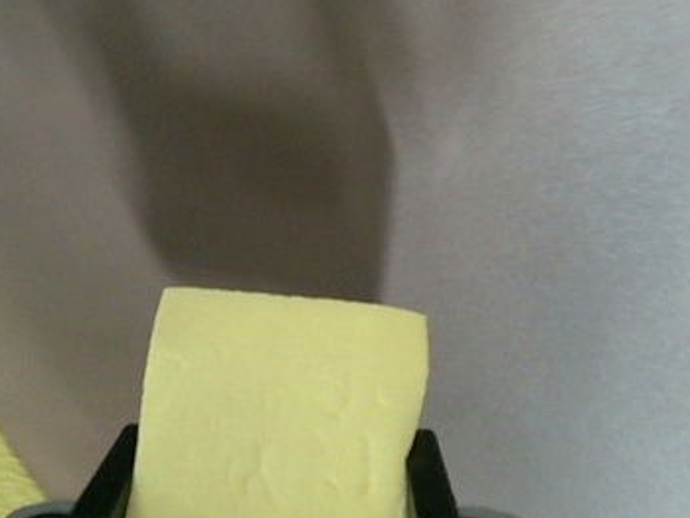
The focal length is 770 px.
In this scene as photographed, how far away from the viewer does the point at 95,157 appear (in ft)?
0.689

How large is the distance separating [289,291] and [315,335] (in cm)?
7.4

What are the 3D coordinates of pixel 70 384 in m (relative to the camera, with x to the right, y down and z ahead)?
(-0.096, 0.043, 0.268)

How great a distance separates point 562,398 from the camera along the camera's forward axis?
0.778 ft

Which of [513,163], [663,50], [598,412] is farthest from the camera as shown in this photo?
[598,412]

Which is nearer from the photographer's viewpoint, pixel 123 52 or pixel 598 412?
pixel 123 52

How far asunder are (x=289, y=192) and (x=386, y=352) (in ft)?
0.226

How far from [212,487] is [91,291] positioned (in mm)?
125

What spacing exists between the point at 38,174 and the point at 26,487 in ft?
0.476

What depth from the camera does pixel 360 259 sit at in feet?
0.714

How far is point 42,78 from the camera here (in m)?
0.198

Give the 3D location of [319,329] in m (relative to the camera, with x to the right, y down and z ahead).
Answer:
(-0.005, 0.014, 0.156)

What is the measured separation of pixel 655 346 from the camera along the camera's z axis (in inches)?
8.68

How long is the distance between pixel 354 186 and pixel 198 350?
7.2 centimetres

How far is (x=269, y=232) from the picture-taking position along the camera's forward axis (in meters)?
0.217

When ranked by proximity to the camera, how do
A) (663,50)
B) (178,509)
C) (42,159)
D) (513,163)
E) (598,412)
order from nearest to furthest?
(178,509) < (663,50) < (513,163) < (42,159) < (598,412)

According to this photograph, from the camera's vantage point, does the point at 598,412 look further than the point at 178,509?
Yes

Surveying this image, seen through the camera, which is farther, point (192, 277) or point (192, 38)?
point (192, 277)

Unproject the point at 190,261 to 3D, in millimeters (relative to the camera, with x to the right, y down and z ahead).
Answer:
(-46, 1, 227)

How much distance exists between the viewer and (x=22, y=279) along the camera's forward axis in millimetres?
242

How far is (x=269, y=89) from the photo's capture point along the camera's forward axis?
0.624 ft

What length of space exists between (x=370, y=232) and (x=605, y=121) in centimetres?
6.8

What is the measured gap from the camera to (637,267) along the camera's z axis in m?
0.206
